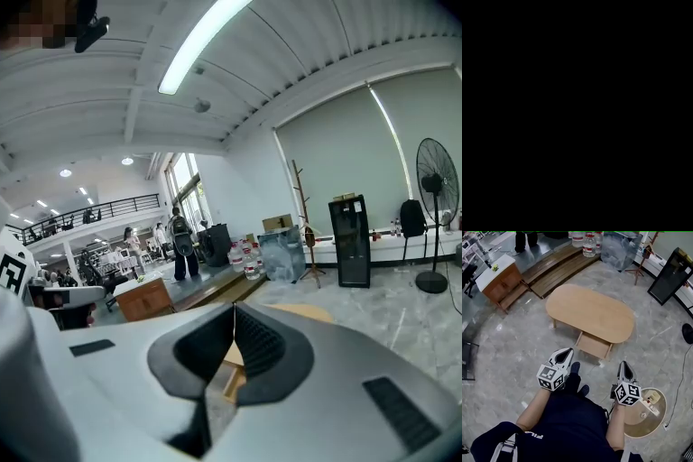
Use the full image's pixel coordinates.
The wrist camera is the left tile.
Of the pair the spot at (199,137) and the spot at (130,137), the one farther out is the spot at (199,137).
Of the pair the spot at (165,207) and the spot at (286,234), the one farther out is the spot at (165,207).
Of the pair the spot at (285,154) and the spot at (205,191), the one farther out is the spot at (205,191).
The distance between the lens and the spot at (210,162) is 11.1 feet.
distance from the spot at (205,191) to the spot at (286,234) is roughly 9.3 feet
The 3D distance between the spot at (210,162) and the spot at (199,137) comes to 3.2 feet.
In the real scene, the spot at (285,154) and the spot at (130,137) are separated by 8.2 feet, point to point.
